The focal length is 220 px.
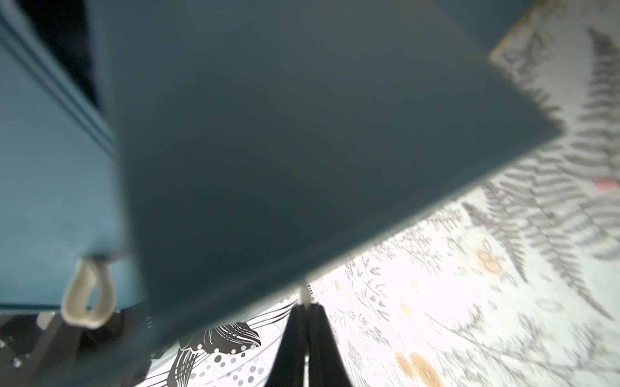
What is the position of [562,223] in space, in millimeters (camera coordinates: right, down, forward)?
(117, 13, 99)

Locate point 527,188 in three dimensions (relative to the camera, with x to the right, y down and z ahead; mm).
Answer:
(109, -2, 107)

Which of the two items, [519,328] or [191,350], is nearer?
[519,328]

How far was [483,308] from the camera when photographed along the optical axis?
147 millimetres

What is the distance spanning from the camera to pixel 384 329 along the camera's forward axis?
10.90 inches

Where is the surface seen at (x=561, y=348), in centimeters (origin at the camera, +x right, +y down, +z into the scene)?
(13.4, 7.6, 11.4)

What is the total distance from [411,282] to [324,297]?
310 mm

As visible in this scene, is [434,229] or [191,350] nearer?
[434,229]

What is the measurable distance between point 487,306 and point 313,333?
0.139 metres

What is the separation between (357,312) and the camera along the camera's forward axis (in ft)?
1.103

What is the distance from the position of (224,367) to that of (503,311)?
0.606 m

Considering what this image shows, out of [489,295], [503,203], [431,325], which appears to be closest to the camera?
[503,203]

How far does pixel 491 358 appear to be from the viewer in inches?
6.03

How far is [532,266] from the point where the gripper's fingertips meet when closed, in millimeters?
122

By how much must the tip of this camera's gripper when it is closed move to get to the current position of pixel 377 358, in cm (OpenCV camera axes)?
(10.5, 17.7, 22.6)

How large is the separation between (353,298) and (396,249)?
0.163m

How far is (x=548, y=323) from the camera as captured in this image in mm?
116

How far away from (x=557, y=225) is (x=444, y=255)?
2.71 inches

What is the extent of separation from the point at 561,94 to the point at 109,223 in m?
0.176

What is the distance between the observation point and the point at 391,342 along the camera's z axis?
0.272m

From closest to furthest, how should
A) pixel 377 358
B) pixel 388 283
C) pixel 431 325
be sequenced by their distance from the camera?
pixel 431 325 < pixel 388 283 < pixel 377 358

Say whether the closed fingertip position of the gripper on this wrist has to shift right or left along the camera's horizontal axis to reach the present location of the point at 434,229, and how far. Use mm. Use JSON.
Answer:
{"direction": "right", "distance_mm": 95}

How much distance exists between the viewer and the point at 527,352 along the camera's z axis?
0.130 meters

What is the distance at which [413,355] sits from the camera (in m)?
0.238

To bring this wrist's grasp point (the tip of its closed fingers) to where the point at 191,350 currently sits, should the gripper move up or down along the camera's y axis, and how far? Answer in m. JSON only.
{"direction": "down", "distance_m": 0.299}

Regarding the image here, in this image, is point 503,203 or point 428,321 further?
point 428,321

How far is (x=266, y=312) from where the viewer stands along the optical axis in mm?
583
